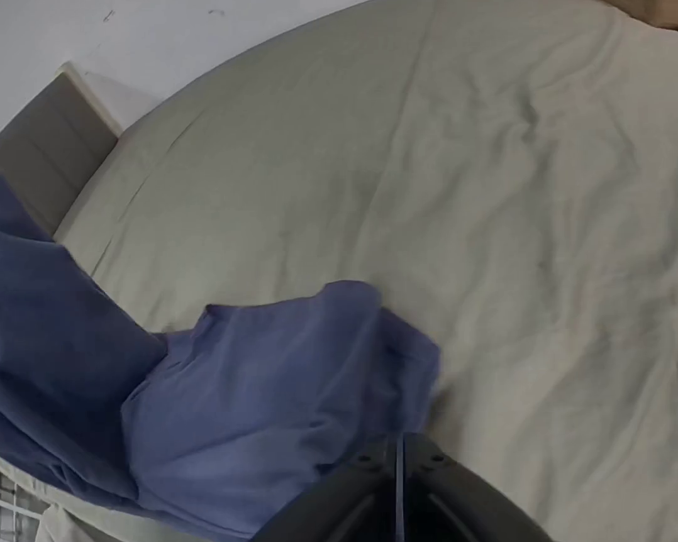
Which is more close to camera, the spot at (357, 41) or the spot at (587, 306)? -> The spot at (587, 306).
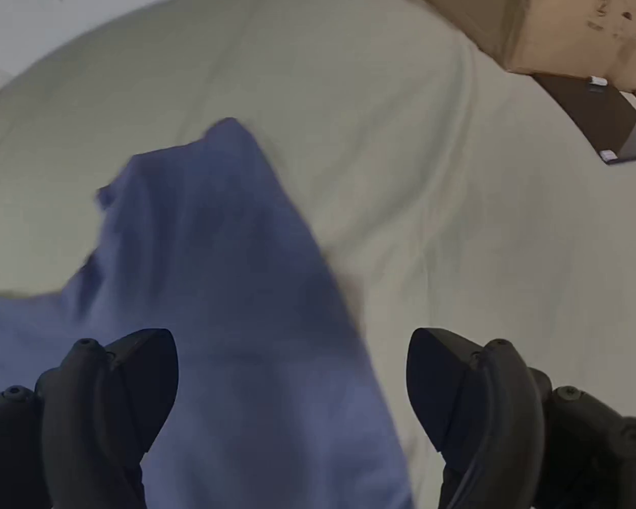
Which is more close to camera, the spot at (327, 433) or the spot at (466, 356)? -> The spot at (466, 356).
